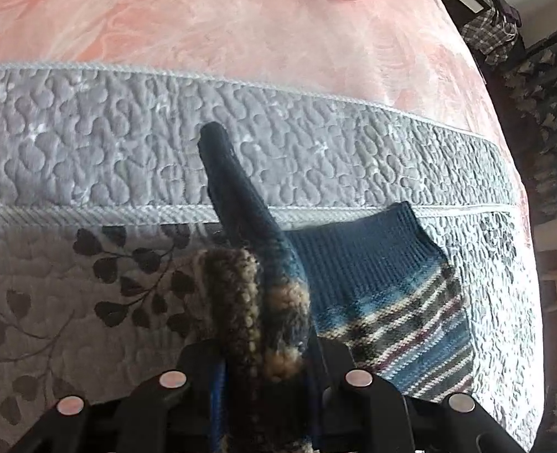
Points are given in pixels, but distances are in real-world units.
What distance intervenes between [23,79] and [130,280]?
0.728 ft

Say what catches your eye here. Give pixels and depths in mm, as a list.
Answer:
- pink sheet (181, 10): 340 mm

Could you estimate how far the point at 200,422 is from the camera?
0.067 meters

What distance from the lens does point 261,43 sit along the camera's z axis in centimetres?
38.2

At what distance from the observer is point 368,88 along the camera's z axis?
45.3 centimetres

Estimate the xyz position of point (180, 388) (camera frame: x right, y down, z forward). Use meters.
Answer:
(-0.023, 0.040, 0.074)

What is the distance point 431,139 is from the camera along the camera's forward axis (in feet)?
1.646

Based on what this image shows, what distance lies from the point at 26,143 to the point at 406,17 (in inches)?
28.99

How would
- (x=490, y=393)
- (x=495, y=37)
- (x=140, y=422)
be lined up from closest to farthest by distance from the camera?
(x=140, y=422) < (x=490, y=393) < (x=495, y=37)

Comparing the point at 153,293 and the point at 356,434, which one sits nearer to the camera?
the point at 356,434

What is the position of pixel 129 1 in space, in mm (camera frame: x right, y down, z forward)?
(-172, -266, 309)

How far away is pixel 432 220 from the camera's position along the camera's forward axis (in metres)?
0.451

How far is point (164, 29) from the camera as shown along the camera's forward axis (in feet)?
1.059

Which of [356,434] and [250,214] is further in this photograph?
[250,214]

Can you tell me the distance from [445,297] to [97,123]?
1.439 feet

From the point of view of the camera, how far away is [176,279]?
0.888 feet

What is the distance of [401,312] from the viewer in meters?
0.341

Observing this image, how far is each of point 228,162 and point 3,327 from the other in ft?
0.741
